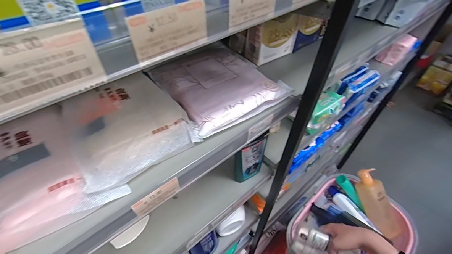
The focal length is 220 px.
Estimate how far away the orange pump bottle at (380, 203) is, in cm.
76.1
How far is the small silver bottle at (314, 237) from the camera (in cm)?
55.8
